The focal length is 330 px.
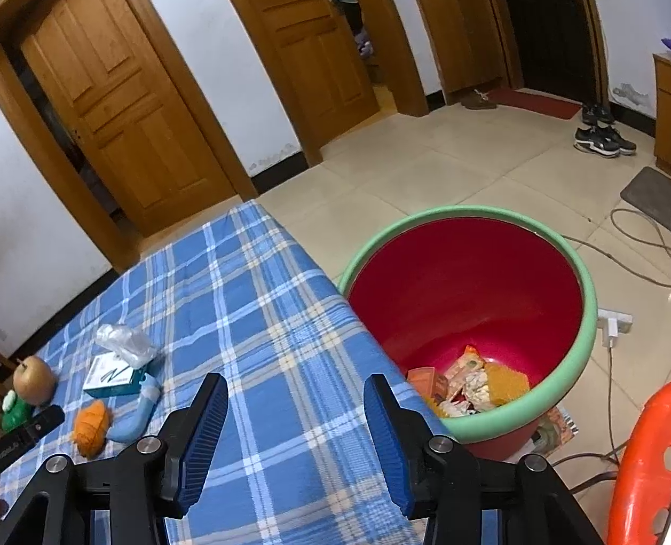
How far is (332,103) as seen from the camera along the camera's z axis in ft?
6.968

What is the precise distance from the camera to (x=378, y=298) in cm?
36.7

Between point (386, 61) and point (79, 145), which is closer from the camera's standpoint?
point (79, 145)

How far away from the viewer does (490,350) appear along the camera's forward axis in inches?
17.39

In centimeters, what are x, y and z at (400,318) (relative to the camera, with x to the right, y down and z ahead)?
(8.1, 5.6, 40.2)

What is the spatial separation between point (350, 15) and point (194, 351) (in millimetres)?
3463

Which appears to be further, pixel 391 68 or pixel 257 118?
pixel 391 68

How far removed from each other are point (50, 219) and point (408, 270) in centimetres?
194.4

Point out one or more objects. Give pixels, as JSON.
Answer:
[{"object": "power strip", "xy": [615, 323]}, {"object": "orange stool", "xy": [668, 490]}, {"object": "orange net", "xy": [92, 424]}]

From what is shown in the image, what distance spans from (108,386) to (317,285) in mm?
238

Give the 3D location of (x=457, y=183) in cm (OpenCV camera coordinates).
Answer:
(54.5, -39.6, 135.7)

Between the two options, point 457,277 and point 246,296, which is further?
point 457,277

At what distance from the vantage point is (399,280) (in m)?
0.377

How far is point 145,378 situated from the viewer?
0.251 m

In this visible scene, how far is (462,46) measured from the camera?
1879mm

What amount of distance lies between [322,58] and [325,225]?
1370 mm

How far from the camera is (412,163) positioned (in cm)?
160.4

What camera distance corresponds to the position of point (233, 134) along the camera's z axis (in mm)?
1648
